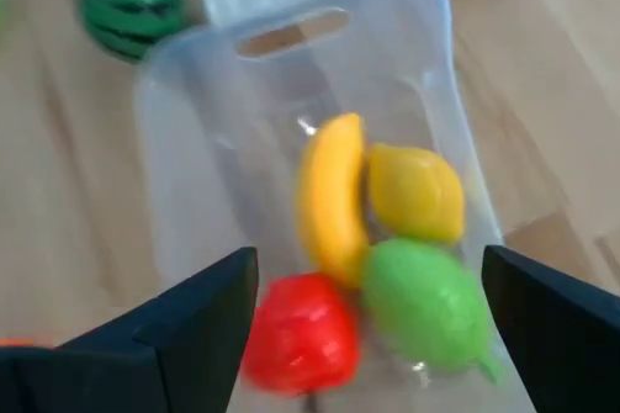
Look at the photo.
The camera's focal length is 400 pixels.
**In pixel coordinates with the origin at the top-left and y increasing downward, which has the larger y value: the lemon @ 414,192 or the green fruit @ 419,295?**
the green fruit

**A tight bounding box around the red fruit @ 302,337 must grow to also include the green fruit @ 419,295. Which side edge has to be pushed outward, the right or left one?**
right

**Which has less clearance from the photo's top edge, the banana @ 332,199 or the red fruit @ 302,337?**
the banana

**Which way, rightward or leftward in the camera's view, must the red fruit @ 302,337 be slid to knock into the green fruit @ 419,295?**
rightward

